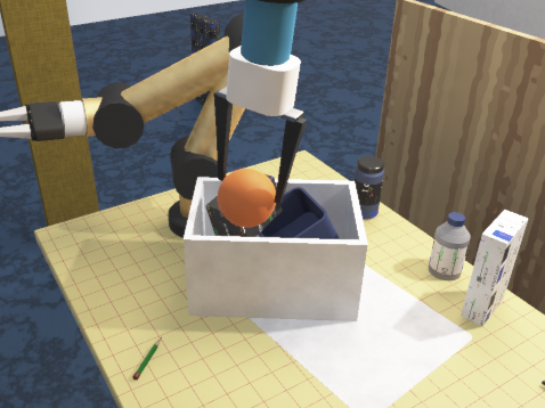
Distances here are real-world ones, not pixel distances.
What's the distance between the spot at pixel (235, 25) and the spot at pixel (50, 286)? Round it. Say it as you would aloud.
Five feet.
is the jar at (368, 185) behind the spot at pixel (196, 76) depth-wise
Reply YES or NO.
YES.
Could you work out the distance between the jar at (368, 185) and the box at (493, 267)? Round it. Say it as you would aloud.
One foot.
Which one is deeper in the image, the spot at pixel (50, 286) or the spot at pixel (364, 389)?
The spot at pixel (50, 286).
